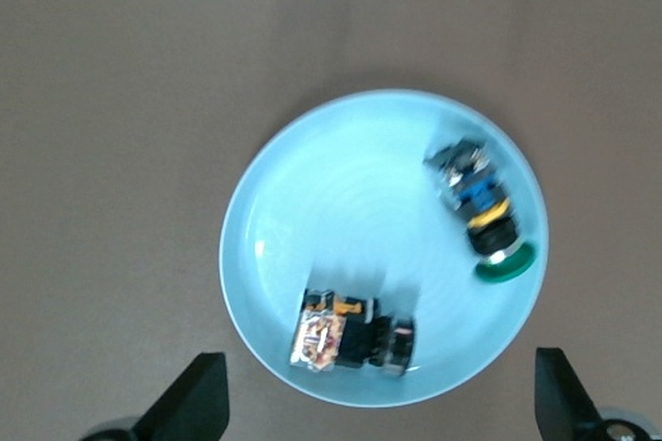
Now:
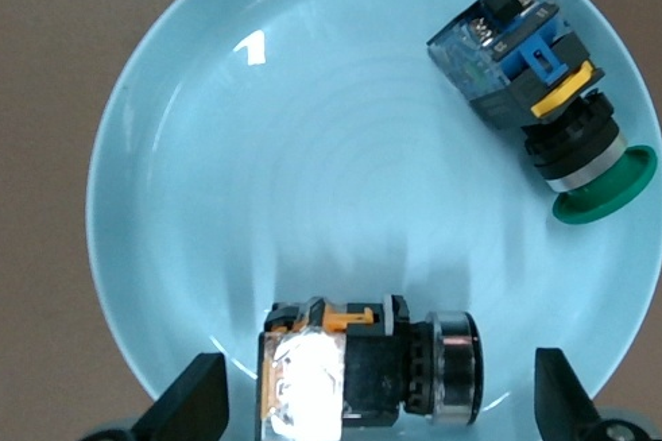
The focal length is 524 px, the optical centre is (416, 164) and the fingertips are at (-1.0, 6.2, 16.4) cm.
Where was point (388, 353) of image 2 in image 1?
[366, 332]
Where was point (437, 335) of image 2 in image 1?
[393, 326]
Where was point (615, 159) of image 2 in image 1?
[513, 252]
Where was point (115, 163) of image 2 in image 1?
[237, 208]
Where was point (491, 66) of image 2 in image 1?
[452, 196]
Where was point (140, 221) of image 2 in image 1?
[243, 235]
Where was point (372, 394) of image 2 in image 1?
[352, 351]
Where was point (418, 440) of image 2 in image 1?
[371, 378]
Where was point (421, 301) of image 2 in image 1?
[388, 303]
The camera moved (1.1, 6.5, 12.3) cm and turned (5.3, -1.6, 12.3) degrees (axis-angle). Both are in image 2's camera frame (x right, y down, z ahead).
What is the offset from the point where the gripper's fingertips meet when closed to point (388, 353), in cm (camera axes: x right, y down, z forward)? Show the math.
Match in image 1: (366, 332)
Lens distortion: small
Without the rotation = (366, 332) rotated by (-5.3, 1.6, -12.3) degrees = (423, 392)
Parallax in y = 392 - 353 = 39 px
Pixels from centre = 392 - 164 = 228 px
Depth = (focal length * move down - pixels from centre * move ahead) / parallax = (524 * 6.5 - 228 * 12.3) / 39 = (3406 - 2804.4) / 39 = 601.6 / 39 = 15.4 cm
Right of the camera = (x - centre x) * depth / focal length = (388 - 416) * 15.4 / 524 = -0.8 cm
Down from the camera = (y - centre y) * depth / focal length = (353 - 164) * 15.4 / 524 = 5.6 cm
Offset = (right, down, depth) - fingertips = (-0.8, 5.6, 15.4) - (-1.0, 6.2, 16.4) = (0.2, -0.6, -1.0) cm
Between the fingers? yes
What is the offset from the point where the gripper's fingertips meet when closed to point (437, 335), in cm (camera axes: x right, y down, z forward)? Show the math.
Match in image 1: (393, 326)
Lens distortion: small
Without the rotation = (393, 326) rotated by (-5.3, 1.6, -12.3) degrees = (449, 380)
Parallax in y = 380 - 335 = 45 px
Pixels from centre = 380 - 164 = 216 px
Depth = (focal length * move down - pixels from centre * move ahead) / parallax = (524 * 6.5 - 216 * 12.3) / 45 = (3406 - 2656.8) / 45 = 749.2 / 45 = 16.6 cm
Right of the camera = (x - centre x) * depth / focal length = (437 - 416) * 16.6 / 524 = 0.7 cm
Down from the camera = (y - centre y) * depth / focal length = (335 - 164) * 16.6 / 524 = 5.4 cm
Offset = (right, down, depth) - fingertips = (0.7, 5.4, 16.6) - (-1.0, 6.2, 16.4) = (1.7, -0.8, 0.2) cm
Between the fingers? yes
